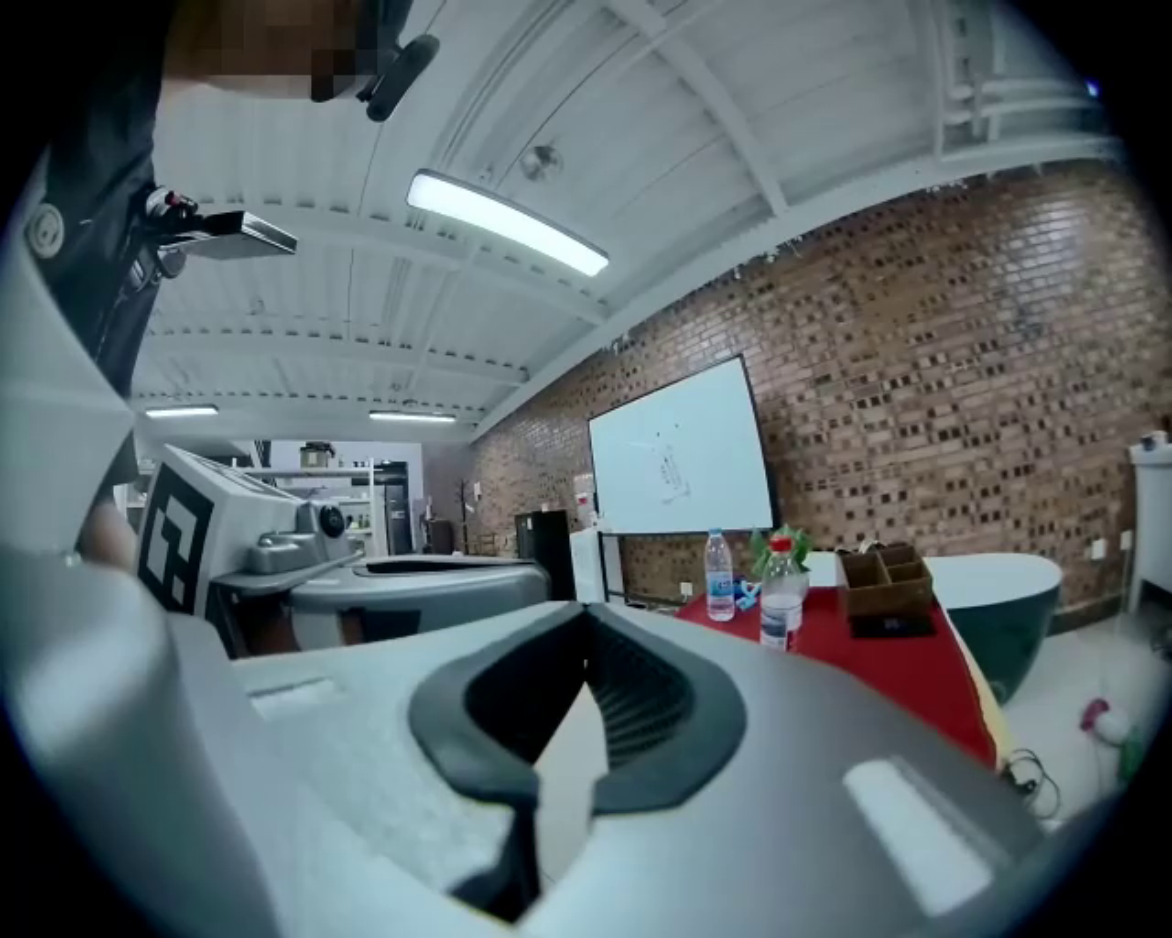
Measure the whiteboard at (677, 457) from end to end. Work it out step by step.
Actual size ~ 88.9 cm
Endpoints: (667, 386), (689, 531)
Size in pixels = sqrt((689 - 667)**2 + (531 - 386)**2) = 147 px
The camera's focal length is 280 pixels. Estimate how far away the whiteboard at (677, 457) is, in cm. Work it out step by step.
Distance = focal length * actual size / size in pixels = 280 * 88.9 / 147 = 169.3 cm
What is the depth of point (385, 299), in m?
1.901
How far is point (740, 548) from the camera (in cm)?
159.9
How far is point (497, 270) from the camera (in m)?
1.807
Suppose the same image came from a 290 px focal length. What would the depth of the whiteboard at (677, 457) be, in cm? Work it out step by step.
Distance = focal length * actual size / size in pixels = 290 * 88.9 / 147 = 175.4 cm
